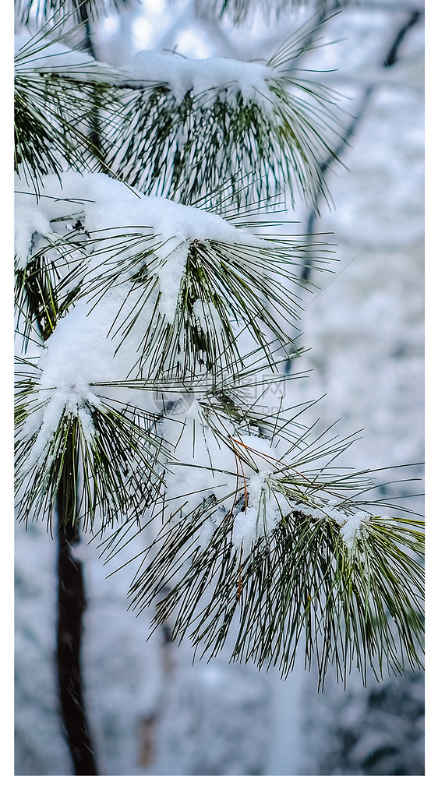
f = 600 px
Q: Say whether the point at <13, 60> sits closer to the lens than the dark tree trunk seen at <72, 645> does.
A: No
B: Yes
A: B
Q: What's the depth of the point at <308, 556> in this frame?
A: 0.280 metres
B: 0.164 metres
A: A
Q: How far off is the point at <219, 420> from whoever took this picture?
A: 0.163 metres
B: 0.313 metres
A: B
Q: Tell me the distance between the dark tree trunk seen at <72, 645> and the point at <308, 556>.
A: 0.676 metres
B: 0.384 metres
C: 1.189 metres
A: B
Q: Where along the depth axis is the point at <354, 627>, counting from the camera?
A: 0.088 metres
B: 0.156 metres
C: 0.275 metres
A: C
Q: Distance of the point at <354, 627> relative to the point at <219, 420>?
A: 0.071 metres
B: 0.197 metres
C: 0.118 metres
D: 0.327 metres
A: C
